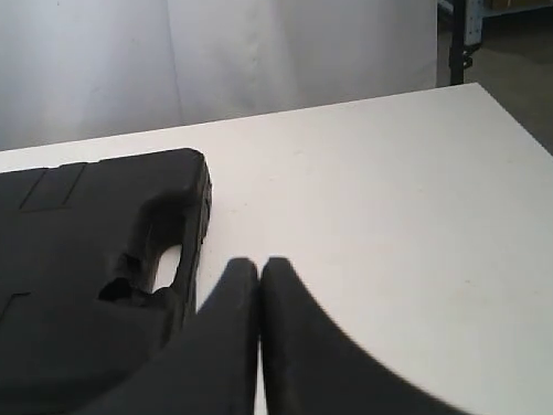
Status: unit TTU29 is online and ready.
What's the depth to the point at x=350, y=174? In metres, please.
About 0.556 m.
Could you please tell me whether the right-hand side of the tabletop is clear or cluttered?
The right-hand side of the tabletop is clear.
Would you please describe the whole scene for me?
A black case with a handle opening rests on the left side of a white table, and the rest of the tabletop is mostly bare. Dark gripper fingers reach in from the bottom of the view. Behind the table there is a pale grey panel, with part of a dark upright post at the upper right.
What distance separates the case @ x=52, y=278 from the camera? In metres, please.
About 0.376 m.
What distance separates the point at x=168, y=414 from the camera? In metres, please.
About 0.061 m.
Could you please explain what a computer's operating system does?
An operating system manages the computer's hardware and lets other programs run on it.
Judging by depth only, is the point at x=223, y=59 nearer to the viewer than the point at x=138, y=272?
No.
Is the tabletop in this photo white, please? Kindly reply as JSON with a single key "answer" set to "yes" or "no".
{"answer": "yes"}
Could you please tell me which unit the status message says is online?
The unit reported as online is TTU29.
